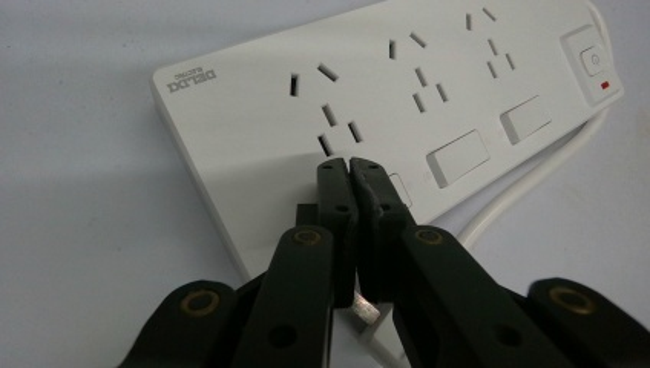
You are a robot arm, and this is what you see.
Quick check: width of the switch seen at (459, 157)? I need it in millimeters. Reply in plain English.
From the image, the width of the switch seen at (459, 157) is estimated at 14 millimeters.
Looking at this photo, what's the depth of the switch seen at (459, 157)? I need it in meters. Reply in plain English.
The switch seen at (459, 157) appears at a camera distance of 0.133 meters.
